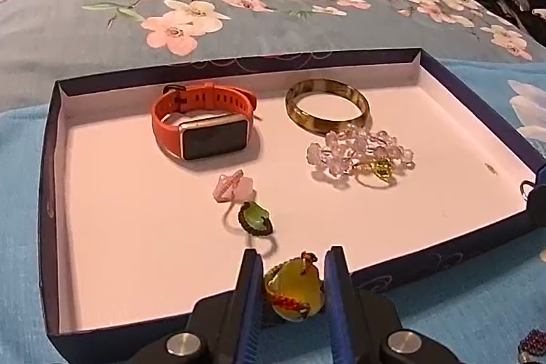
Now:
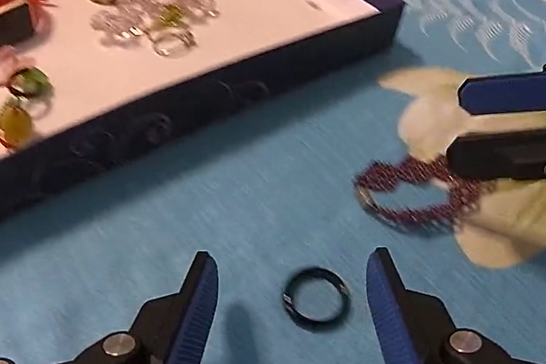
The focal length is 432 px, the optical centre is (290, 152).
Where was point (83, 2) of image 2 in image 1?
[286, 121]
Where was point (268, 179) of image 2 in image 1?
[458, 338]
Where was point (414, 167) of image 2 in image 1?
out of view
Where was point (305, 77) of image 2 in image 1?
[489, 248]
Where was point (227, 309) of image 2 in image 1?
out of view
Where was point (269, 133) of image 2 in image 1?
[459, 296]
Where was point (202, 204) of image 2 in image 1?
hidden
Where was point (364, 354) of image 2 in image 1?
out of view
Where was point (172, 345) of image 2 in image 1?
on the gripper
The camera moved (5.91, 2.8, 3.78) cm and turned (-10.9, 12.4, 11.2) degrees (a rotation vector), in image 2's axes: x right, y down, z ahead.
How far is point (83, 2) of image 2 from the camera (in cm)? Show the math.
In image 1: (286, 121)
Lens distortion: too large to triangulate
Depth ~ 24.1 cm
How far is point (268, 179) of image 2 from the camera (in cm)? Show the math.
In image 1: (458, 338)
Lens distortion: too large to triangulate
Depth ~ 17.1 cm
